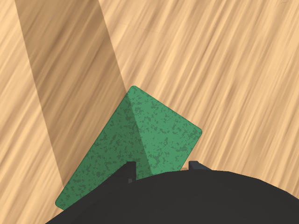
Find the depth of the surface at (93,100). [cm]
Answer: Approx. 16.6cm
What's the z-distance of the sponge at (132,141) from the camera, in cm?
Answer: Approx. 13.4cm
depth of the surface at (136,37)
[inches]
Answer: Approx. 6.8in
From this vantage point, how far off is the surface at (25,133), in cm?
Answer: Approx. 15.7cm
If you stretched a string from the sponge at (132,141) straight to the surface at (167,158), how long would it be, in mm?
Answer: Approx. 33mm
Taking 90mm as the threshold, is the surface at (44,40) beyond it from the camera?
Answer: Yes
